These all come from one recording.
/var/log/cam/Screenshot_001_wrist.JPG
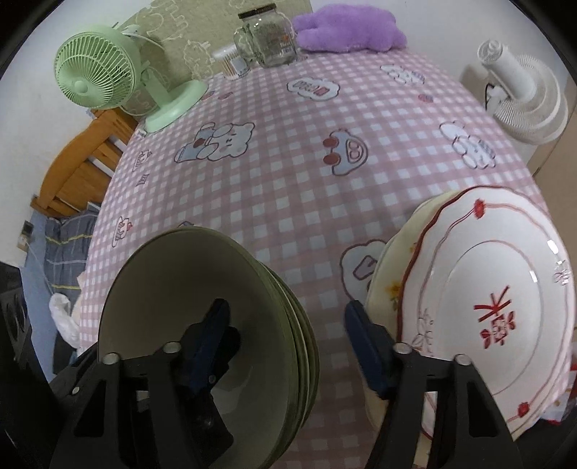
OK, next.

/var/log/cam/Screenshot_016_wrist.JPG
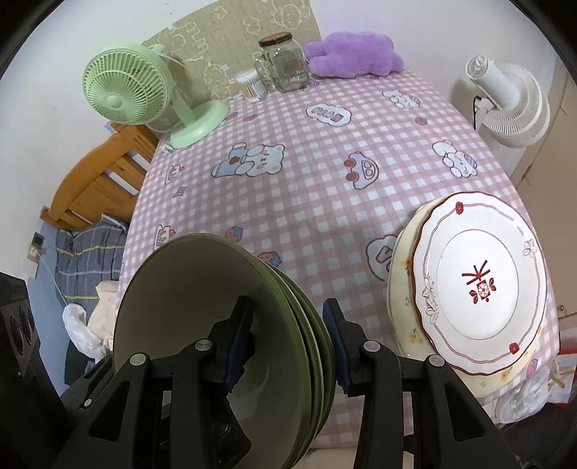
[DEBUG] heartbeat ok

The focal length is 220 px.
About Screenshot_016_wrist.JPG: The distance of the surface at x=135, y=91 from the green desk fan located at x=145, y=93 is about 2.0 cm.
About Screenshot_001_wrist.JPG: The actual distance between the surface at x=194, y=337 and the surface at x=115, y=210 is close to 36.5 cm.
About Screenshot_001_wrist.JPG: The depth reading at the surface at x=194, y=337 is 8.0 cm.
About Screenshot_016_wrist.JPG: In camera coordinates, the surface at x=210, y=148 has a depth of 40.3 cm.
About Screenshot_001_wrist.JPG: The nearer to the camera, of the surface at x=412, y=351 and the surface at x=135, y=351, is the surface at x=412, y=351.
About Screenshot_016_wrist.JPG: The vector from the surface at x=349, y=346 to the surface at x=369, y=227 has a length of 19.1 cm.
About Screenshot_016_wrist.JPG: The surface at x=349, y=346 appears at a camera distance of 7.9 cm.
